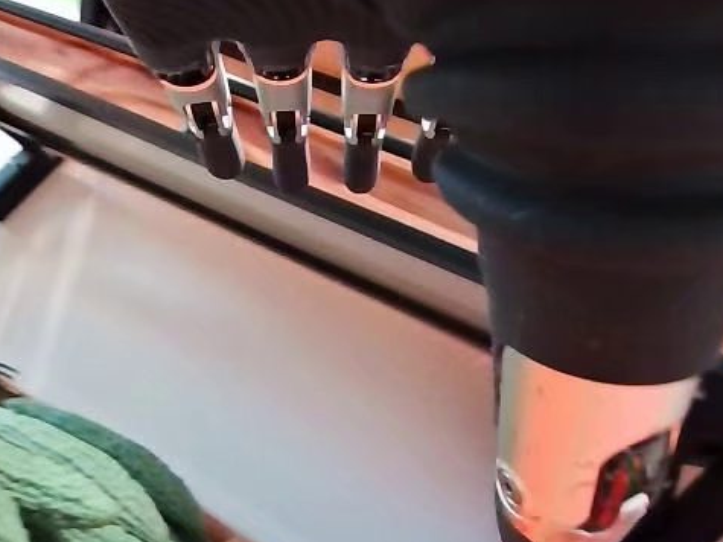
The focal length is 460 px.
> Compute the depth of pixel (461, 96) in camera coordinates.
A: 0.127 metres B: 0.062 metres
B
> I need the actual distance from pixel (139, 522) to pixel (641, 331), not the on-screen one.
A: 0.911 metres B: 0.088 metres C: 0.192 metres D: 0.418 metres
D
> What's the z-distance of pixel (641, 331) from the camera?
A: 0.038 metres B: 0.135 metres C: 0.072 metres D: 0.252 metres
C
> Range to pixel (653, 408)?
A: 0.376 metres B: 0.040 metres C: 0.178 metres D: 0.084 metres
D
> Please report the distance between the lens and pixel (200, 81).
A: 0.062 metres B: 0.127 metres
B
